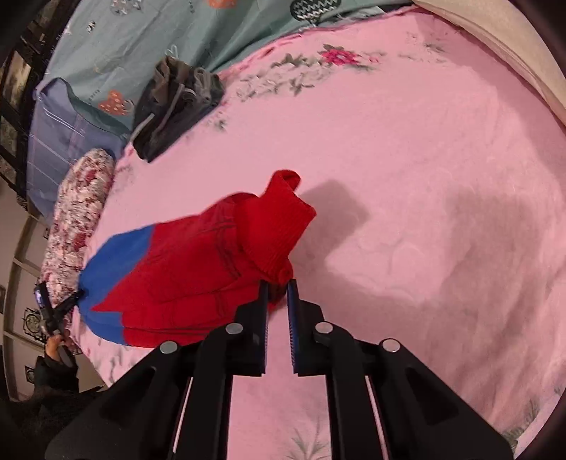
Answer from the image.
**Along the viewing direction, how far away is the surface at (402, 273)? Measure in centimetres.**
11.6 centimetres.

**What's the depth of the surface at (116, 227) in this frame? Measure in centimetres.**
44.5 centimetres.

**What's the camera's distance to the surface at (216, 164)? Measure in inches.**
11.1 inches.

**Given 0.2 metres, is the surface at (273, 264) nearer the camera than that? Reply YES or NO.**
YES.

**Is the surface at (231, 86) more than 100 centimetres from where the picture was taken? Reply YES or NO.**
NO.

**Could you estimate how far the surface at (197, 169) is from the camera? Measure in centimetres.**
30.9 centimetres.

